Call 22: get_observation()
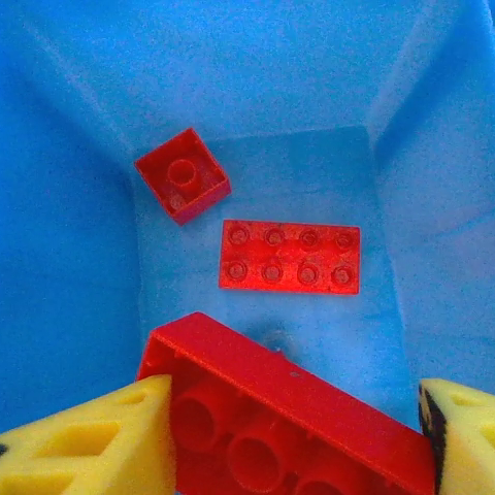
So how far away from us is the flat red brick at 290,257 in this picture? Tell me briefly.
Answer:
The camera is 18.9cm from the flat red brick at 290,257.
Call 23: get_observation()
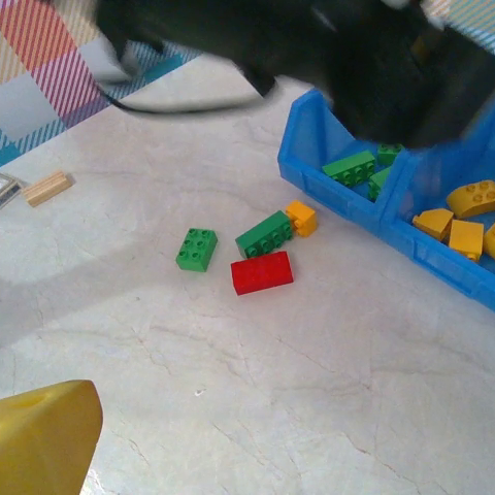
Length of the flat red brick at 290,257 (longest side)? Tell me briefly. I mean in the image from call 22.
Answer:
close to 6.4cm
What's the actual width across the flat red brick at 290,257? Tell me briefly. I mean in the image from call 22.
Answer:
3.2cm or so.
